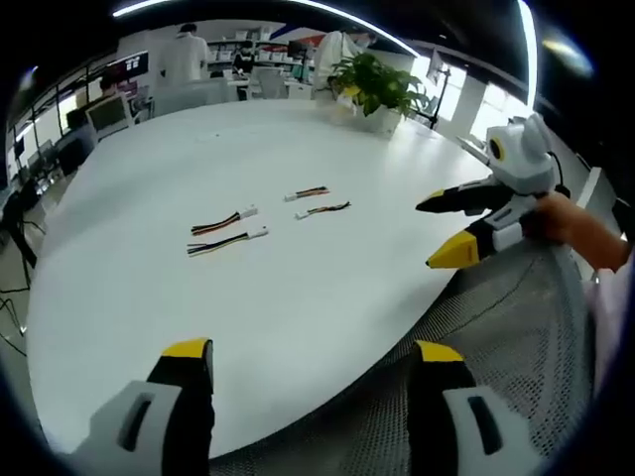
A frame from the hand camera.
The distance from the camera to the point at (439, 176) comes out to 21 inches.
Seen from the camera, the point at (218, 383) lies at a depth of 5 inches.
The point at (390, 284) is at a depth of 9 inches.
The distance between the lens and the point at (231, 395) is 5 inches.
The point at (269, 140) and the point at (439, 176) are 20 inches apart.
